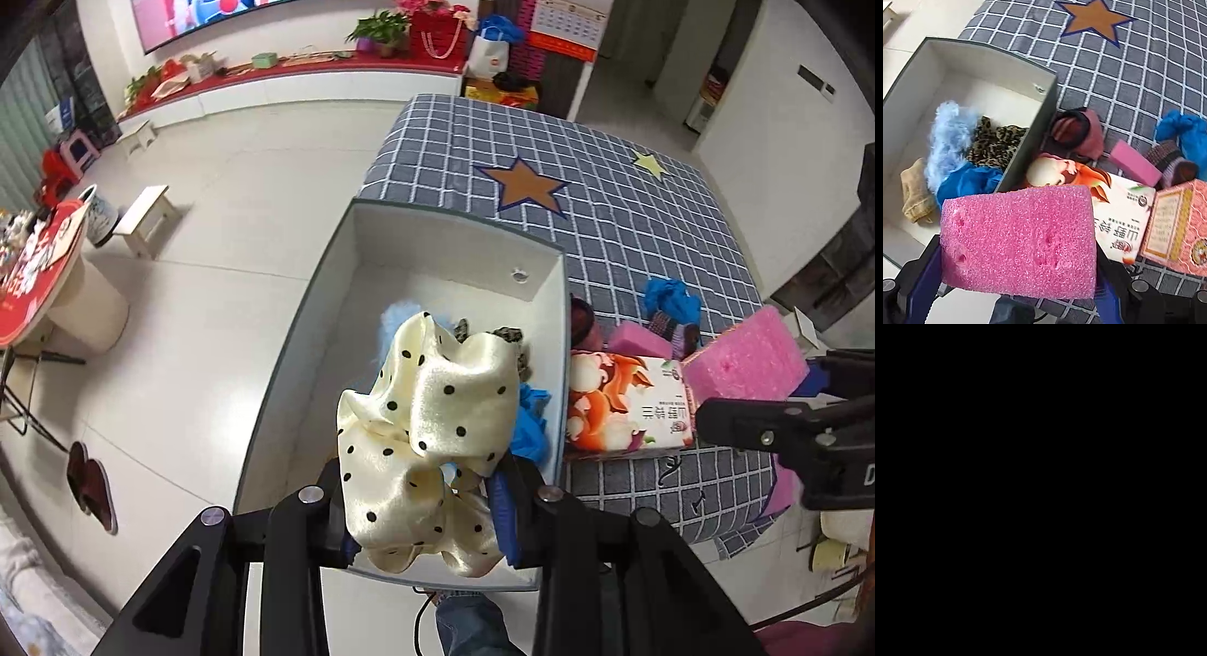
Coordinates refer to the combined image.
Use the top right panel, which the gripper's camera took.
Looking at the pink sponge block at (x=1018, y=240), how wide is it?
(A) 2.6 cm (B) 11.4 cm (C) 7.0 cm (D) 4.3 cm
D
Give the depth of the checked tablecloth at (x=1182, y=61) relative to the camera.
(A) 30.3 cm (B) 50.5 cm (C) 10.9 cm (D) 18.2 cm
A
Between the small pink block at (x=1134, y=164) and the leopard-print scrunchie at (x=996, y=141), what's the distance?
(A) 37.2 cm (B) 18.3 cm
B
